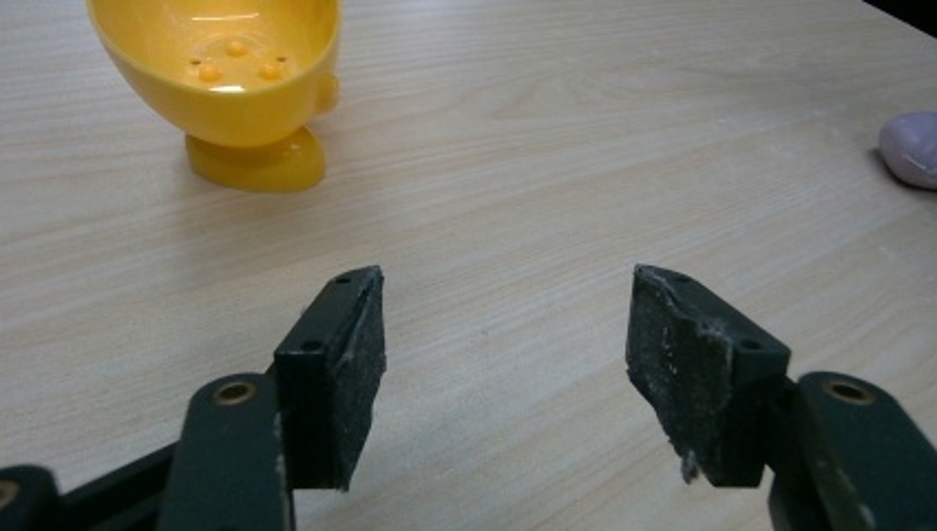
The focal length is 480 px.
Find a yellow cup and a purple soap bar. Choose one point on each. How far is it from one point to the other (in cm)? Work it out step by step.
Yellow cup: pixel (226, 60), depth ~ 19.0 cm
Purple soap bar: pixel (909, 131), depth ~ 29.5 cm
Offset in the image plane ~ 36.9 cm
Depth offset = 29.5 - 19.0 = 10.5 cm
Total distance = sqrt(offset in the image plane**2 + depth offset**2) = sqrt(36.9**2 + 10.5**2) = 38.4 cm
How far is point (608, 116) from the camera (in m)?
0.276
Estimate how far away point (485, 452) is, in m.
0.139
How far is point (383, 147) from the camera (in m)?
0.216
